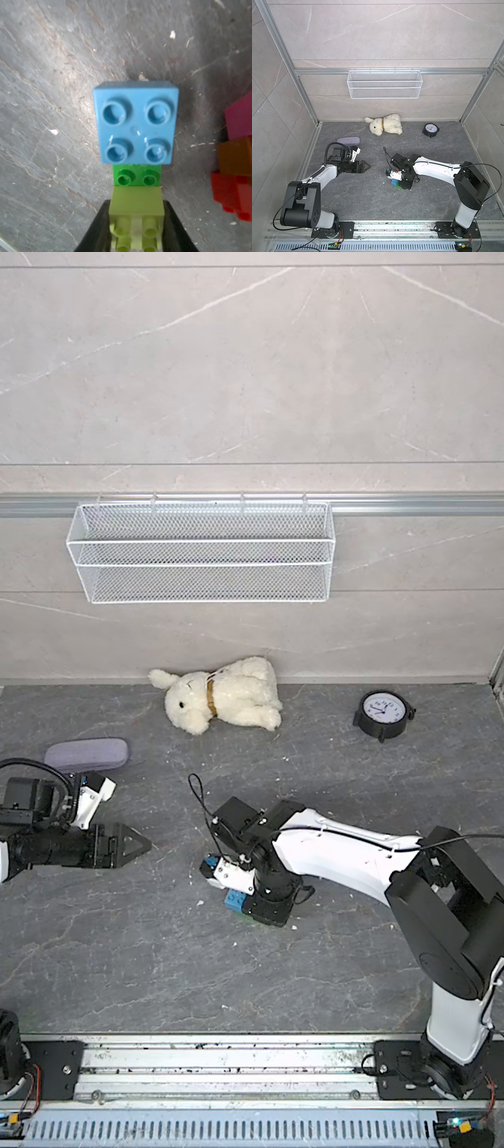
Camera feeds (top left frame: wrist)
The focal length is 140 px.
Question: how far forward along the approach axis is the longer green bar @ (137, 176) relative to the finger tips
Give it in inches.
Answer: 0.2 in

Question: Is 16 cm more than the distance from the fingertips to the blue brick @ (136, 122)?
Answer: yes

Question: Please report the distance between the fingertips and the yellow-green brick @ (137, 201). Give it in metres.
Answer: 0.015 m

